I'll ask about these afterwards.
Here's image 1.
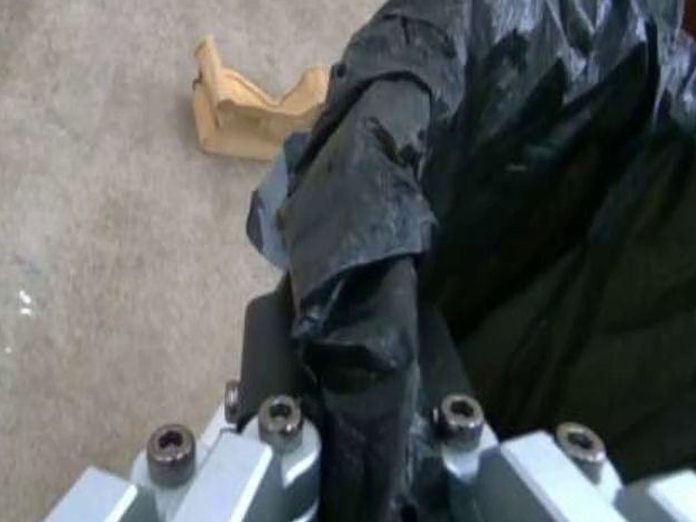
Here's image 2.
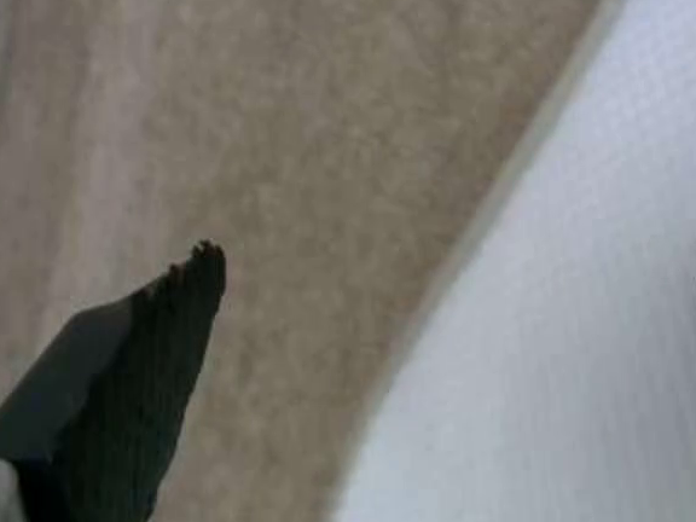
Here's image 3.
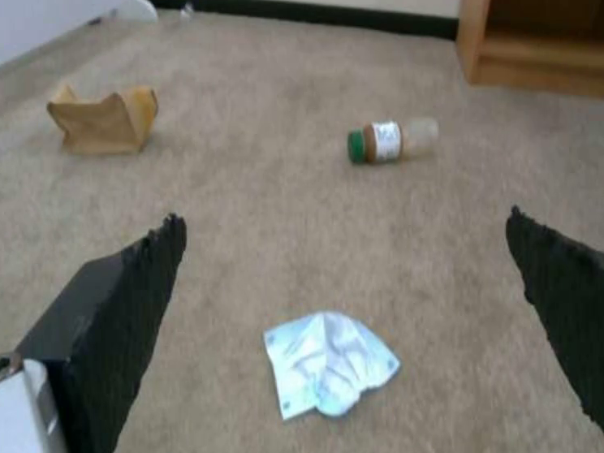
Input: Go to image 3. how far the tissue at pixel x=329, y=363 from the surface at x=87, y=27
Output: 122.9 centimetres
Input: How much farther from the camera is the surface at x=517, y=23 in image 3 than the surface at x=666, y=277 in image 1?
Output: 92.2 centimetres
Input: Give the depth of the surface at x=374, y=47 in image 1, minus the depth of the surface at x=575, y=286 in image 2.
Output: -3.3 centimetres
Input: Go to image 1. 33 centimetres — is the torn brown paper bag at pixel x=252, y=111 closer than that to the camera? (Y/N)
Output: N
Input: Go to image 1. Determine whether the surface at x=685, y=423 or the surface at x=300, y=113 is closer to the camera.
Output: The surface at x=685, y=423
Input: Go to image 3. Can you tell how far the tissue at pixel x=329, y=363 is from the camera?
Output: 40.7 centimetres
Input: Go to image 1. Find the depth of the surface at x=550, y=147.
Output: 17.3 centimetres
